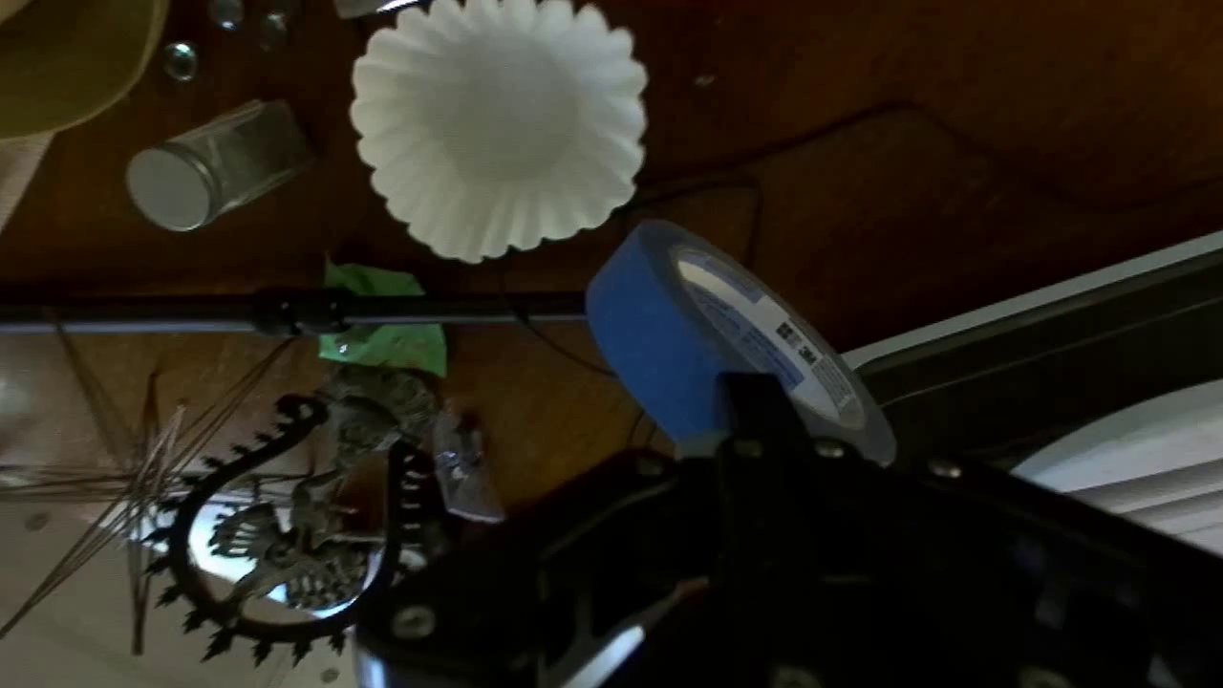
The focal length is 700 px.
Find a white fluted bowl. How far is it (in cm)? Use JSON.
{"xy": [506, 106], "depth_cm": 41.6}
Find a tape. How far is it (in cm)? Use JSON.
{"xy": [645, 329], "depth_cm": 18.1}
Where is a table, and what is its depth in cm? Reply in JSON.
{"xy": [955, 57], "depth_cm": 38.7}
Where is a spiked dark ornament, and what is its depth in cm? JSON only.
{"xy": [278, 564], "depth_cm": 39.3}
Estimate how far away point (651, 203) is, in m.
0.45
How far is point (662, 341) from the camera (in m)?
0.18
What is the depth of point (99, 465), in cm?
61.0
